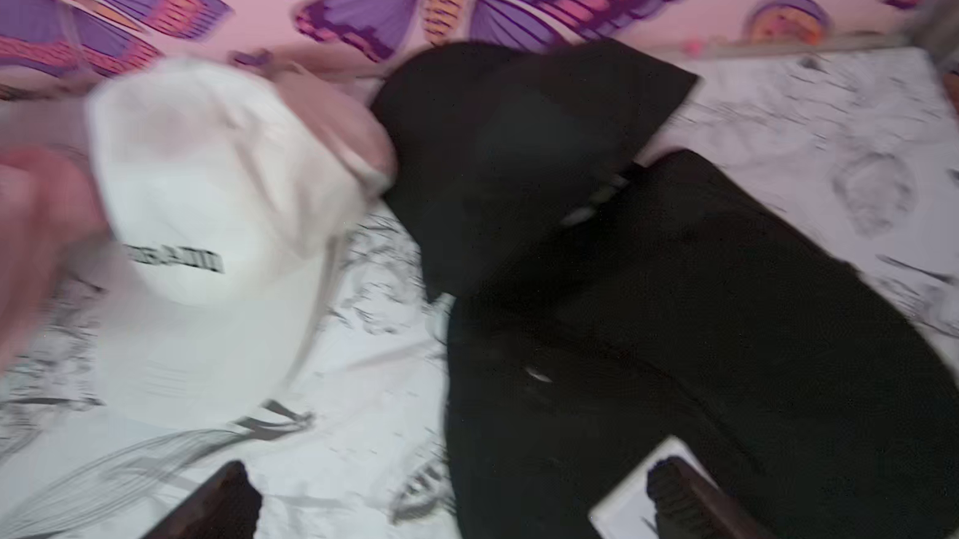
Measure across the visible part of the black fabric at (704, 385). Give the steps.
Actual span ≈ 22.3 cm
Edge pixels: (451, 474), (903, 317)
Apparent span = √((903 - 451)² + (474 - 317)²) = 478 px
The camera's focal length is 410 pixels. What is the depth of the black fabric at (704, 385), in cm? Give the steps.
Depth = focal length × actual span / apparent span = 410 × 22.3 / 478 = 19.1 cm
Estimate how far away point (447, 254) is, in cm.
26.0
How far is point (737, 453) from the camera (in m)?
0.180
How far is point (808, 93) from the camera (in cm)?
32.5
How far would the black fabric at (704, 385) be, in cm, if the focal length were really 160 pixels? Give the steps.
Depth = focal length × actual span / apparent span = 160 × 22.3 / 478 = 7.5 cm
